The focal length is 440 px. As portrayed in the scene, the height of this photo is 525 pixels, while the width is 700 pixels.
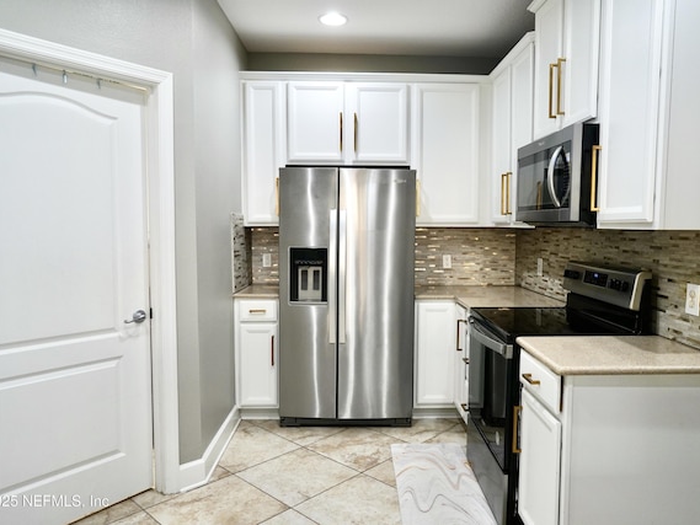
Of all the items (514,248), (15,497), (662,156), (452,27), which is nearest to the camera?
(662,156)

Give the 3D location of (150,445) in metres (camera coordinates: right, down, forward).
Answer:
(-1.02, 0.94, 2.32)

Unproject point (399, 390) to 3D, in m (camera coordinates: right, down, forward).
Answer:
(0.34, 0.87, 3.00)

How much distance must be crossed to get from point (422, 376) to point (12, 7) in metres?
2.86

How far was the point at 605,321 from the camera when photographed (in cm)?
202

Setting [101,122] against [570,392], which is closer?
[570,392]

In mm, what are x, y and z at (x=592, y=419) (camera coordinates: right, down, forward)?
(826, 536, 1475)

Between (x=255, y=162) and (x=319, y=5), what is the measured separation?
111cm

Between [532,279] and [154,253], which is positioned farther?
[532,279]

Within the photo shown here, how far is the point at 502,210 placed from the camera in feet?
9.61

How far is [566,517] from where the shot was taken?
1.48 m

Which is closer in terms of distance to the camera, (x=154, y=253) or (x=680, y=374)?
(x=680, y=374)

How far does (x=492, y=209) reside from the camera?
314 cm

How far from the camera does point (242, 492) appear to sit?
7.59ft

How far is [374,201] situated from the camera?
9.51 feet

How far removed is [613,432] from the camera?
4.84 feet

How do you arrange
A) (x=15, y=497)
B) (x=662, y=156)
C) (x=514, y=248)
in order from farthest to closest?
(x=514, y=248) → (x=15, y=497) → (x=662, y=156)

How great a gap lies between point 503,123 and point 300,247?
5.25ft

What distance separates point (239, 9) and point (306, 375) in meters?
2.38

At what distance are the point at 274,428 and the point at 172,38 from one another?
8.00 feet

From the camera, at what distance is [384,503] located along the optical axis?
2.19 m

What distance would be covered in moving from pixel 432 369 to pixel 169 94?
91.7 inches

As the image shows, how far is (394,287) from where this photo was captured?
2942 millimetres
